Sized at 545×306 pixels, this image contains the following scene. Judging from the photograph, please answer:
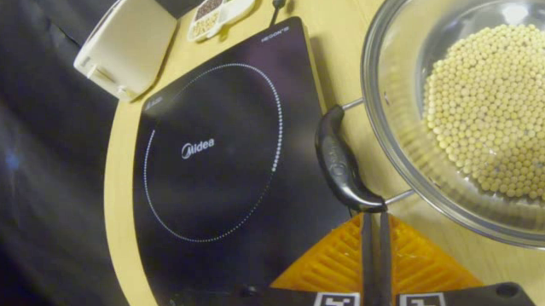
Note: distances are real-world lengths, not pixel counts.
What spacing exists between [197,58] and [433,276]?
46.4cm

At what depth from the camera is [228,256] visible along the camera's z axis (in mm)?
220

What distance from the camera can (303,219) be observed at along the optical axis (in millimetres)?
195

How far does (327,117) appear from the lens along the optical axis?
0.649 ft

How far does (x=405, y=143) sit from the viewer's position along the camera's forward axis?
160 mm

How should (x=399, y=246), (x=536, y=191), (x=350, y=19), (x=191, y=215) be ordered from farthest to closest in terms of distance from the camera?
(x=350, y=19)
(x=191, y=215)
(x=536, y=191)
(x=399, y=246)

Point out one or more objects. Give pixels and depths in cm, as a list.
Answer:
- black induction cooktop (214, 150): 26.3 cm

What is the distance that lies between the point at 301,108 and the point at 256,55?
0.331 feet

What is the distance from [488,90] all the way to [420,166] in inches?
4.64

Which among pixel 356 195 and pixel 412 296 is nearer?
pixel 412 296

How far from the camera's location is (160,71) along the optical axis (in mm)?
502

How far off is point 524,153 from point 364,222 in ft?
0.490

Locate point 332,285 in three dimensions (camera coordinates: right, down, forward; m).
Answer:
(0.017, 0.057, 0.091)

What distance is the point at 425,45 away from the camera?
7.54 inches

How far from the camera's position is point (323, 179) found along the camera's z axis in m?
0.195

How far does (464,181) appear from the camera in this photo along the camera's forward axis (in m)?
0.171

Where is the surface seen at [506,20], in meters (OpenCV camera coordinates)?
(0.214, -0.141, 0.158)

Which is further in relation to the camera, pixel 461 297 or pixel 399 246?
pixel 399 246
